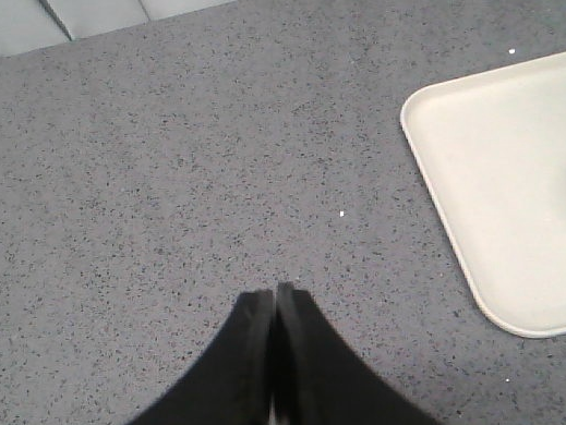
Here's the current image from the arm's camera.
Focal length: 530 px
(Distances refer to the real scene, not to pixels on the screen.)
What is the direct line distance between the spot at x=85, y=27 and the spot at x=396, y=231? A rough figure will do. Just about 41 centimeters.
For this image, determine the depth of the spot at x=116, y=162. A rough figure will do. The camera is 47 centimeters from the spot at x=116, y=162.
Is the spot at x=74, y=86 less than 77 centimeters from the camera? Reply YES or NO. YES
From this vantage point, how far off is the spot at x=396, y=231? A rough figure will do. Around 39 centimeters.
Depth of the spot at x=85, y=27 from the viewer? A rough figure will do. It's about 57 centimeters away.
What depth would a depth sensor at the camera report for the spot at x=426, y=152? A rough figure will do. I'd estimate 42 centimeters.
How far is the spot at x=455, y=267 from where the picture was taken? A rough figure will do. Roughly 37 centimeters from the viewpoint.
